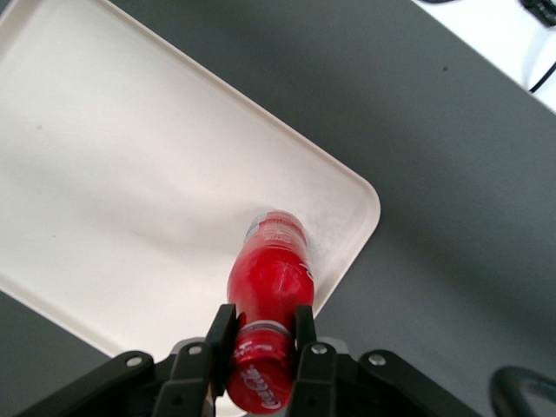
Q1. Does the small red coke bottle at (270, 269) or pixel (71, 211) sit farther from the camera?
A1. pixel (71, 211)

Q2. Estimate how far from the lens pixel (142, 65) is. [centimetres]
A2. 30.8

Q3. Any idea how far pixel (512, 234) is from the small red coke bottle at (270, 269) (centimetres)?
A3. 30.1

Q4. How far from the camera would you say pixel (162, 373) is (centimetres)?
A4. 10.2

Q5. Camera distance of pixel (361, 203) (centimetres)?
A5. 32.8

